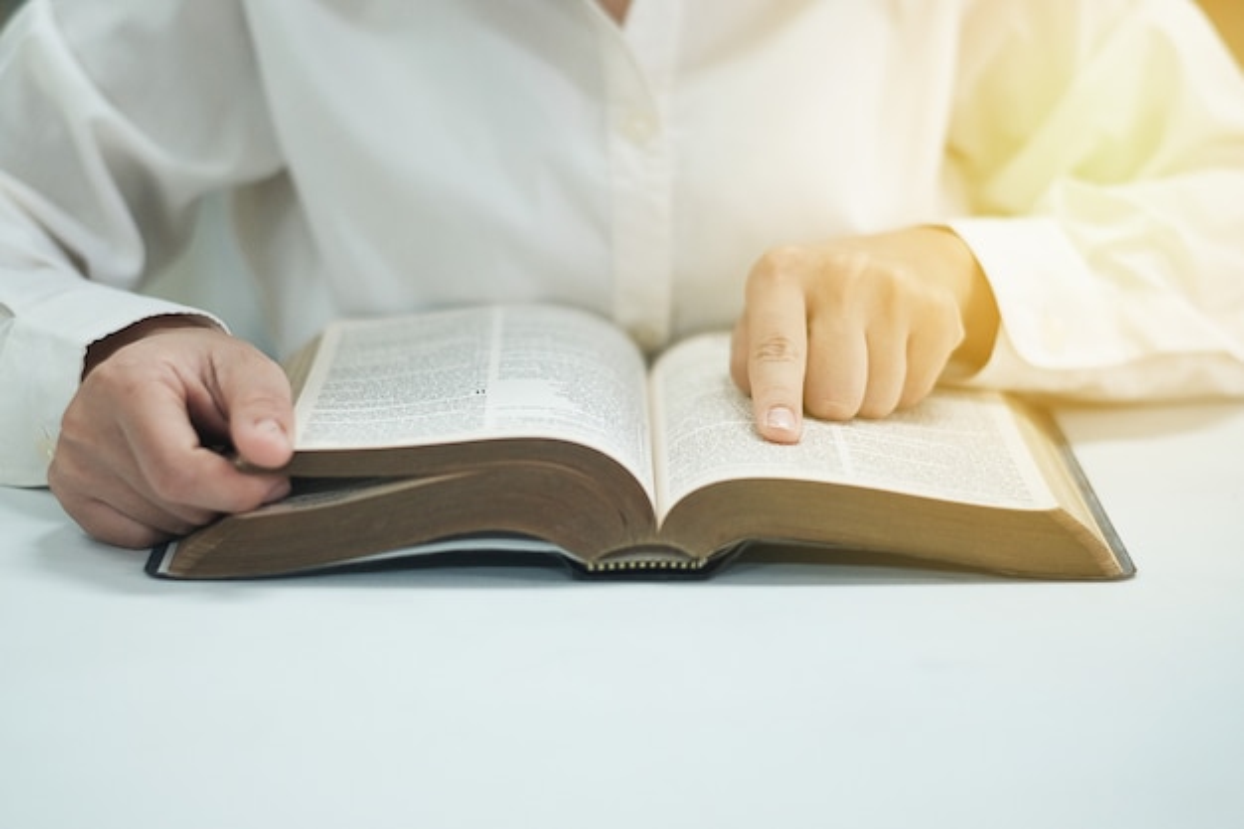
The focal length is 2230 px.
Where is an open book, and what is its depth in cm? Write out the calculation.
Location: (632, 466)
Edge pixels: (163, 545), (1093, 497)
Span in pixels = √((1093 − 163)² + (545 − 497)²) = 931 px
Physical span ≈ 32.0 cm
Distance = focal length × physical span ÷ span in pixels = 2230 × 32.0 ÷ 931 = 76.6 cm
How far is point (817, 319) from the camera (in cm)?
82.7
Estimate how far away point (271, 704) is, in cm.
70.8
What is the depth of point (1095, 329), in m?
0.88
